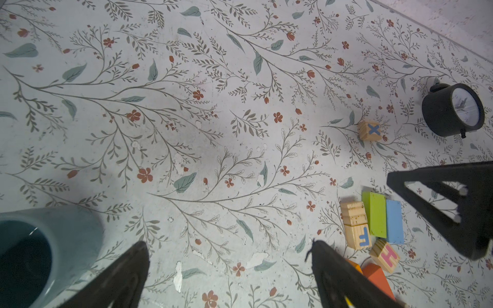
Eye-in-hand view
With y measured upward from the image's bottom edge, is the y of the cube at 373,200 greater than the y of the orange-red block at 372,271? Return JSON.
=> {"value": "yes"}
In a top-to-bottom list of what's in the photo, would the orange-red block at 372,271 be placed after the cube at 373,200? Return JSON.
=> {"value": "yes"}
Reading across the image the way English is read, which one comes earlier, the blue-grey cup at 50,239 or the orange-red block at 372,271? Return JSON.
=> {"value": "the blue-grey cup"}
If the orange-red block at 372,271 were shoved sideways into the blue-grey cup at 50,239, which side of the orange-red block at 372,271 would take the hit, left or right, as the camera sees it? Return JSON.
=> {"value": "left"}
